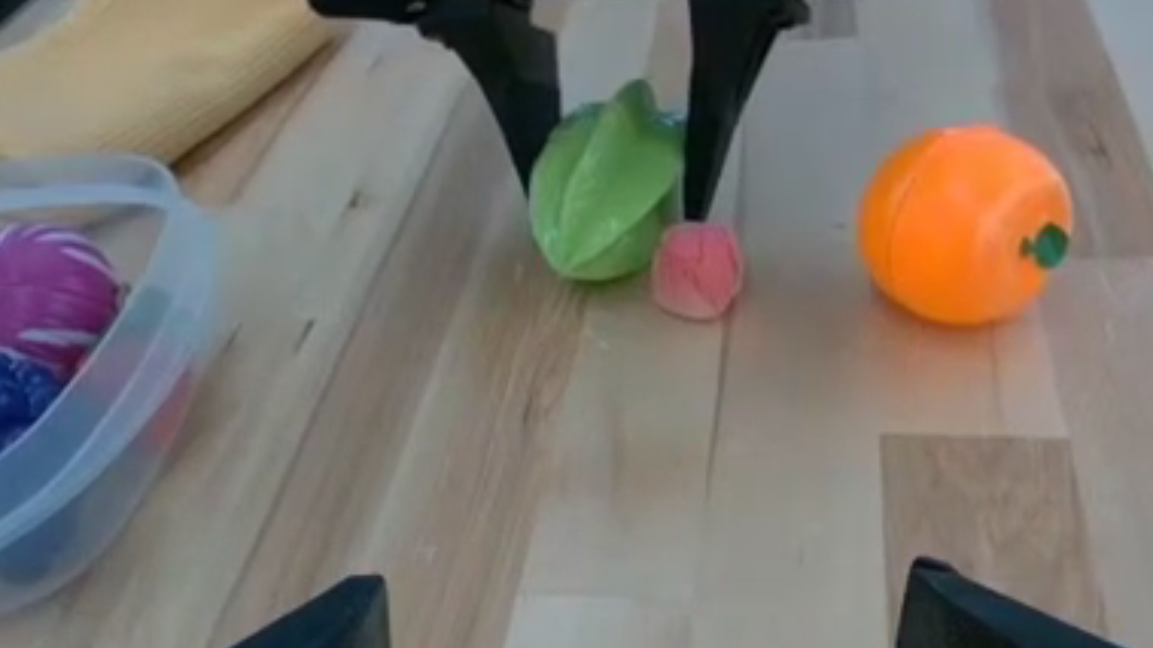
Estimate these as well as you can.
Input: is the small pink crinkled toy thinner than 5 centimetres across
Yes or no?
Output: Yes
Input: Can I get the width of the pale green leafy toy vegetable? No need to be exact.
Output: Around 5 centimetres
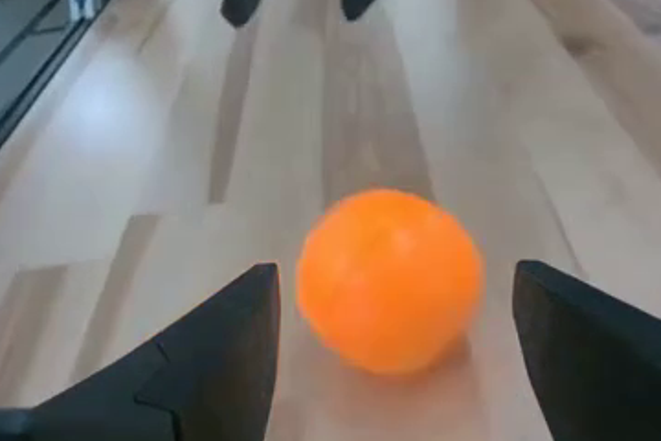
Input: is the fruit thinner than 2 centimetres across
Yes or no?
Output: No
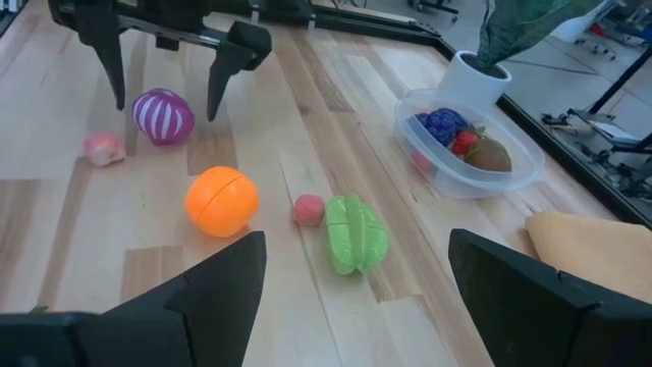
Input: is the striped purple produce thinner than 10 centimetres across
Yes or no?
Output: Yes
